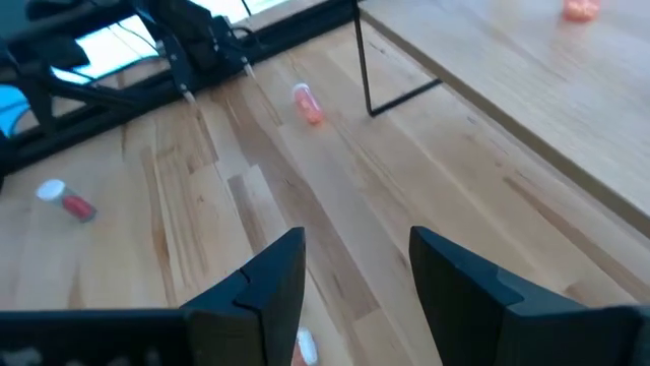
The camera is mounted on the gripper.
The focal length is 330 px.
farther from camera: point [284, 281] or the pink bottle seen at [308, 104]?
pink bottle seen at [308, 104]
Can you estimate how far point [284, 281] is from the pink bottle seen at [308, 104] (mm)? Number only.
400
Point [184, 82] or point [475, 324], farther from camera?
point [184, 82]
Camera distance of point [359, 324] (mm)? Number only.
286
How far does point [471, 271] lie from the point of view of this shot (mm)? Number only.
72
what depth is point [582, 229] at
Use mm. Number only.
301
